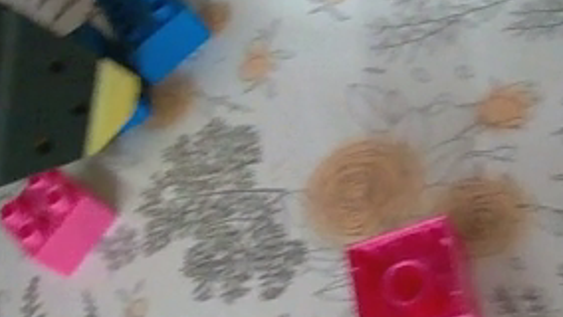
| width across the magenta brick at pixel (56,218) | 3 centimetres |
